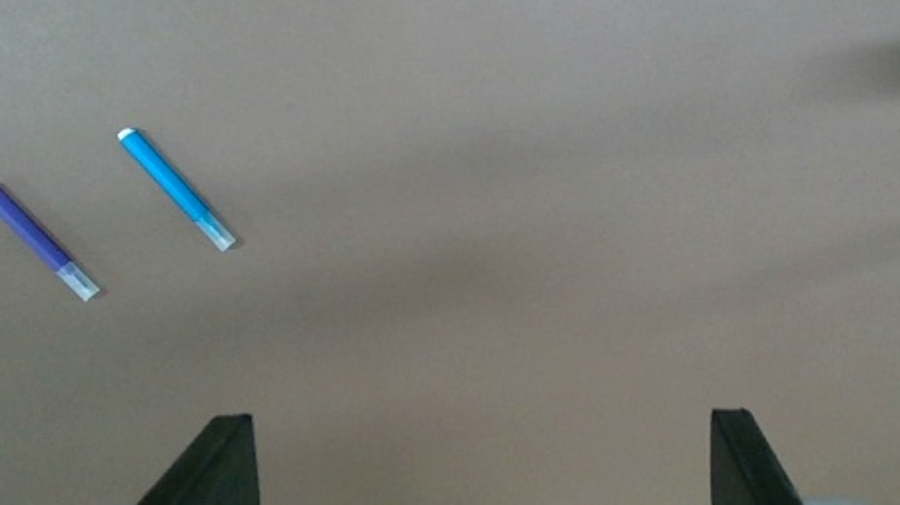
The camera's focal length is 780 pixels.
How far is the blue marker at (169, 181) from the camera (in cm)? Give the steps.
Actual size ≈ 13.2 cm
Endpoints: (123, 130), (229, 246)
Size in pixels = √((229 - 123)² + (246 - 130)²) = 157 px
Distance = focal length × actual size / size in pixels = 780 × 13.2 / 157 = 65.6 cm
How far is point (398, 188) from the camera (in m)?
0.664
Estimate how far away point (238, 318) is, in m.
0.685
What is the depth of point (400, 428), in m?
0.699
